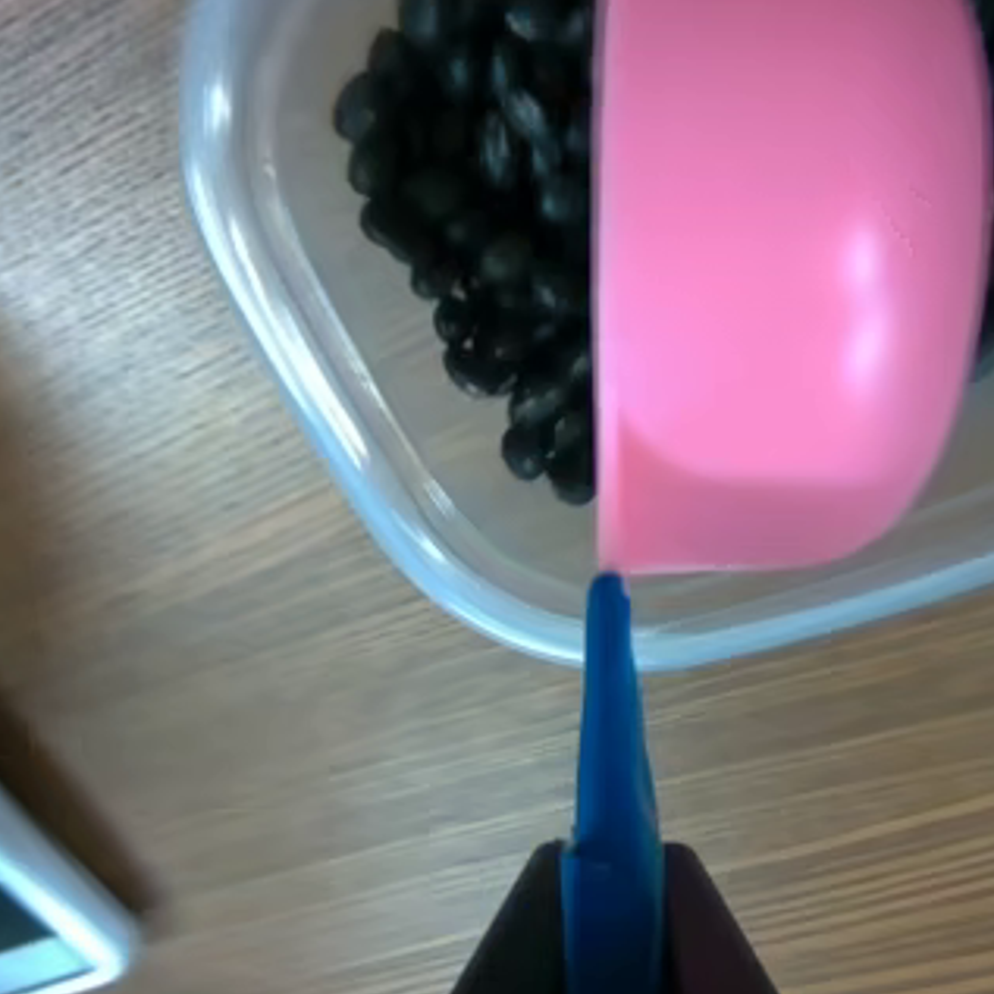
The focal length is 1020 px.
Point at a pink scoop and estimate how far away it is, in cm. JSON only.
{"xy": [794, 108], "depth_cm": 9.3}
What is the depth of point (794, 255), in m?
0.094
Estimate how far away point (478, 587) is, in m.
0.149
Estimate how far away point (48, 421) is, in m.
0.230
